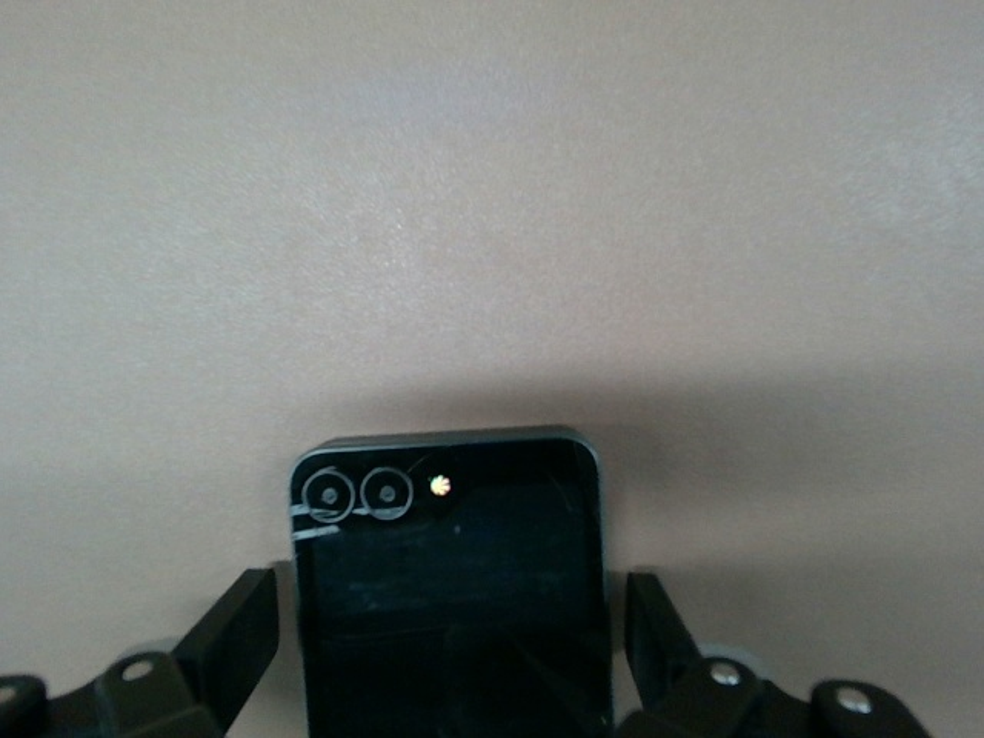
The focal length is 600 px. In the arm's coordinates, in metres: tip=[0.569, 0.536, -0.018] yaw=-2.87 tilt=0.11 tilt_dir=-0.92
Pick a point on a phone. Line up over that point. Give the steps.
Phone: pixel (449, 560)
Going straight down, the gripper lands at: (456, 587)
Gap right in the image ~ 0.002 m
Gap up in the image ~ 0.018 m
Image right, in the arm's axes = (cos(yaw), sin(yaw)) = (cos(-2.87), sin(-2.87)) = (-0.963, -0.268)
Image up, in the arm's axes = (-sin(yaw), cos(yaw)) = (0.268, -0.963)
Move = gap right * image right + gap up * image up = 0.002 * (-0.963, -0.268) + 0.018 * (0.268, -0.963) = (0.003, -0.018) m
Goal = tip + move = (0.569, 0.536) + (0.003, -0.018) = (0.572, 0.518) m
Length of the move = sqrt(0.003**2 + (-0.018)**2) = 0.018 m
Lined up before moving (within 0.02 m)? 0.018 < 0.02, so yes
